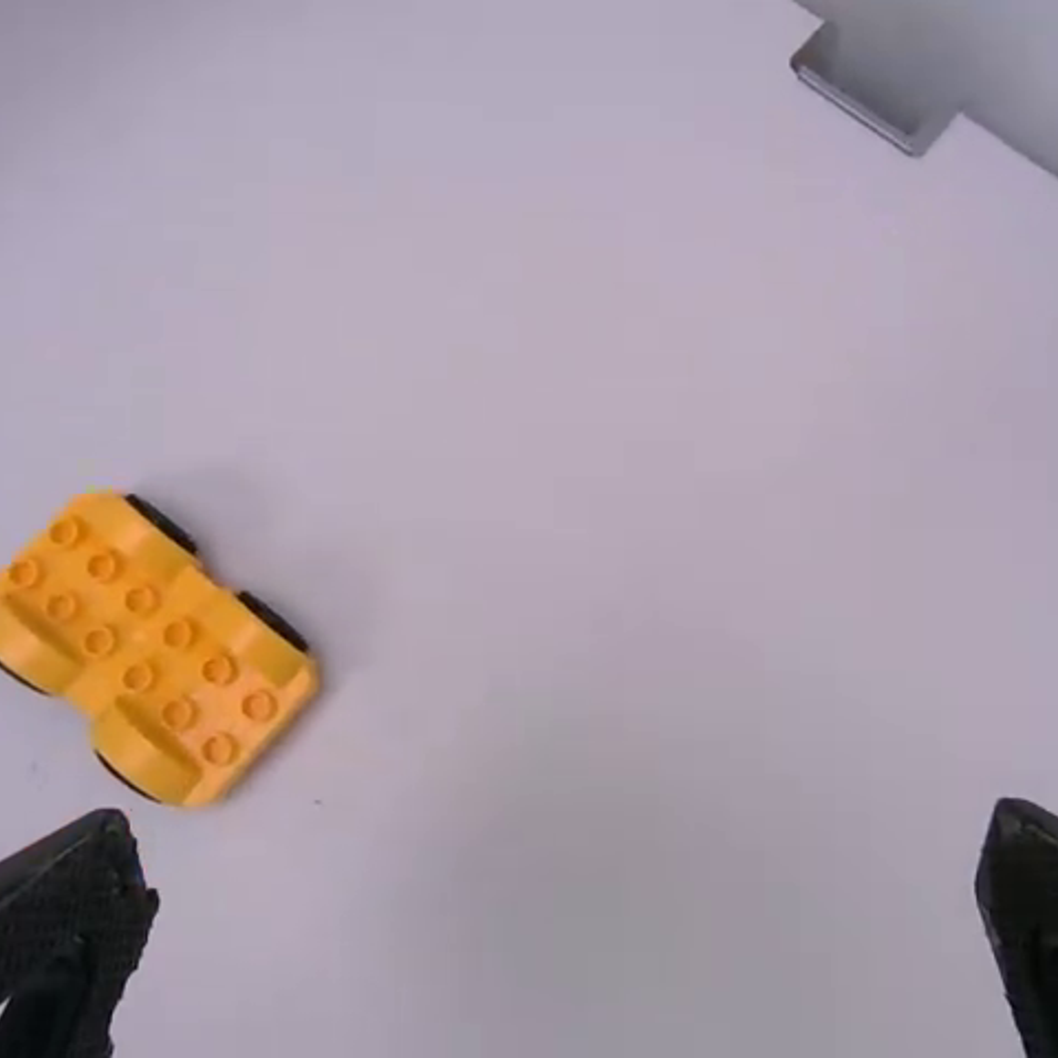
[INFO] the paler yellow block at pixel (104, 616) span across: 5.2 cm
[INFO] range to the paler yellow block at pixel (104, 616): 25.3 cm
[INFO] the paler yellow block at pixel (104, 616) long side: 9.5 cm
